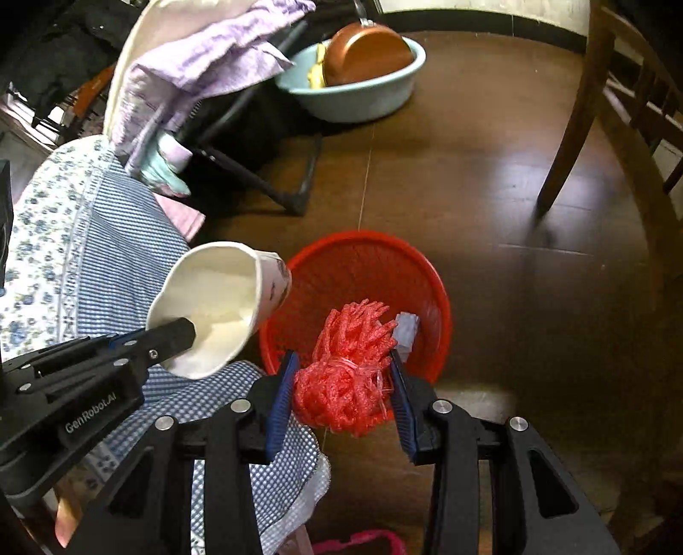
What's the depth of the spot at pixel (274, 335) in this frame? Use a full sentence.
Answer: The camera is separated from the spot at pixel (274, 335) by 12.1 in.
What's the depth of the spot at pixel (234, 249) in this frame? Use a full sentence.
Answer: The camera is separated from the spot at pixel (234, 249) by 4.3 in.
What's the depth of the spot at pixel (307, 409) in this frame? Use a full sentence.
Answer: The camera is separated from the spot at pixel (307, 409) by 3.8 in.
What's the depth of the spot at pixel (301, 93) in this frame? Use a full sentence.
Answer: The camera is separated from the spot at pixel (301, 93) by 18.4 in.
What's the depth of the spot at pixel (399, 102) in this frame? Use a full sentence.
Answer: The camera is separated from the spot at pixel (399, 102) by 21.0 in.
